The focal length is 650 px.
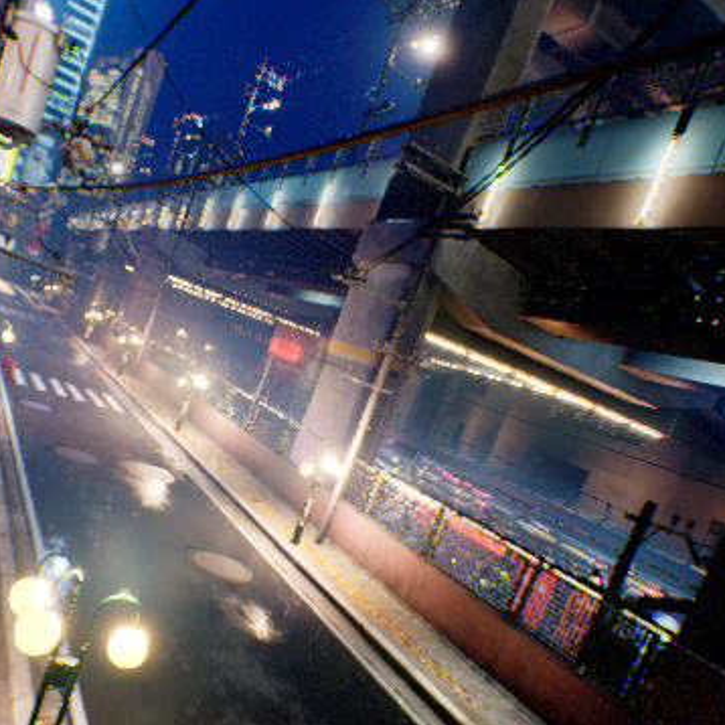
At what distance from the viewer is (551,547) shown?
38.4 metres

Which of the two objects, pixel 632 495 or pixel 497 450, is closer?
pixel 632 495

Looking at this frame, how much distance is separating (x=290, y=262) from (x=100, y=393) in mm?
14485

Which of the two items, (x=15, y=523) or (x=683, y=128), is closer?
(x=15, y=523)

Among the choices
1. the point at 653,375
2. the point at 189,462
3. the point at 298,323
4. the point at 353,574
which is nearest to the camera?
the point at 353,574

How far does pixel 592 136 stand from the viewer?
17.4 meters

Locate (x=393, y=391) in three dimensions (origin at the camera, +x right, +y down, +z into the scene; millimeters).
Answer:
(872, 1035, 20497)

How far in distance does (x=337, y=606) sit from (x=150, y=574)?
12.6 feet

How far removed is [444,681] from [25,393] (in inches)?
666

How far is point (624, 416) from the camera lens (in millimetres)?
28306

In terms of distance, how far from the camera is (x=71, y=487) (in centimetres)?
1339

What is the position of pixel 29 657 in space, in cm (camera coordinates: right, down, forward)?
(-378, 336, 659)

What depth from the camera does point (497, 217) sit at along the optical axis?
1921 cm

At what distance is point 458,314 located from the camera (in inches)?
867

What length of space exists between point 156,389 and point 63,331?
773 inches

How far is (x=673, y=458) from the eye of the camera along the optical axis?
57.0 m

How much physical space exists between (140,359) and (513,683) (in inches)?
1058

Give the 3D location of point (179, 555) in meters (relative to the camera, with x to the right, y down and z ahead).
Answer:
(-3.58, 3.81, 11.94)

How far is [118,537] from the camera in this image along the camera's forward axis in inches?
457

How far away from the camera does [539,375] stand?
83.0ft

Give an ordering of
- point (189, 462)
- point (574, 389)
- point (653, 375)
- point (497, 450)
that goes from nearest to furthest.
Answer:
1. point (189, 462)
2. point (653, 375)
3. point (574, 389)
4. point (497, 450)

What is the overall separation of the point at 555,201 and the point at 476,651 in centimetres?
1122

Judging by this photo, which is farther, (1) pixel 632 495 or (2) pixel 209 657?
(1) pixel 632 495
